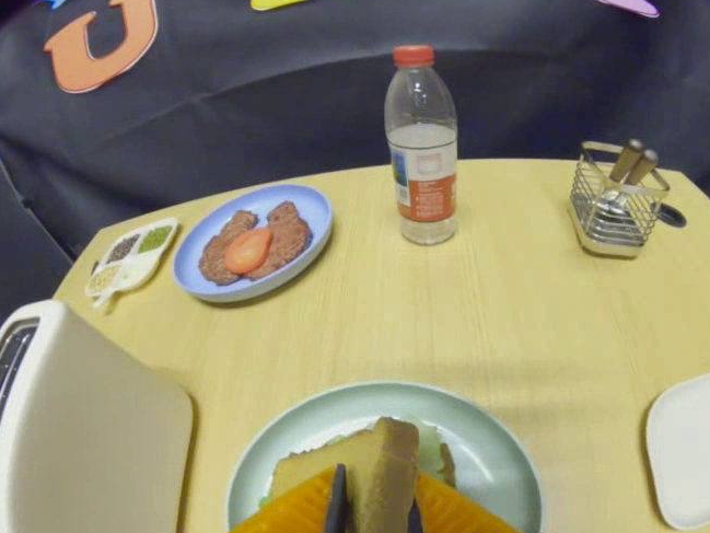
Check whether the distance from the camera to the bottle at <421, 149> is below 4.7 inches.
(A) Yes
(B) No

B

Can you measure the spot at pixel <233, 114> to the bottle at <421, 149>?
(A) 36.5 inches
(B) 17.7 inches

B

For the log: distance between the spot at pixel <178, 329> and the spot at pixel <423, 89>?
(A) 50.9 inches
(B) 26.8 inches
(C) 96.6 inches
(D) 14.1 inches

D

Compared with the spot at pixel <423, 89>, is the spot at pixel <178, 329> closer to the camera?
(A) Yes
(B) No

B

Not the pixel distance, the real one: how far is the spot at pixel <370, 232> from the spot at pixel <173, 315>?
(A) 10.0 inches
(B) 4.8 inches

A

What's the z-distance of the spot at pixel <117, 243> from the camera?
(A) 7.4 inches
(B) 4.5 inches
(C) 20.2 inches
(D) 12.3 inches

C

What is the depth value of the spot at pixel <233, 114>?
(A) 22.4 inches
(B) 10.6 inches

A

